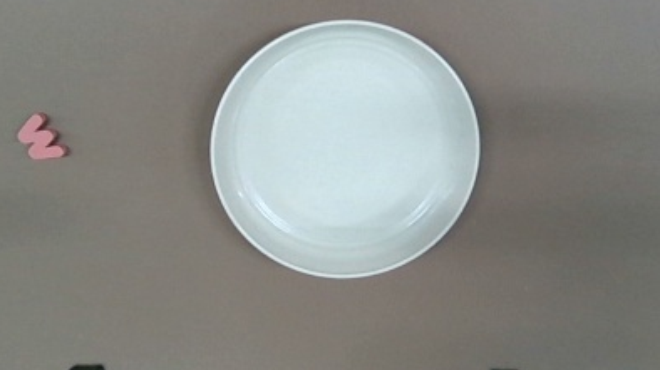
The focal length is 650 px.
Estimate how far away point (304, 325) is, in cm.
54.3
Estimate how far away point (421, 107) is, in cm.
49.0
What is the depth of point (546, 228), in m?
0.530
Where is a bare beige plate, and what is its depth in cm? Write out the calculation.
Location: (344, 148)
Edges: (210, 149), (479, 149)
Size in pixels = 479 - 210 = 269 px
Actual size ≈ 19.9 cm
Distance = focal length * actual size / size in pixels = 650 * 19.9 / 269 = 48.1 cm
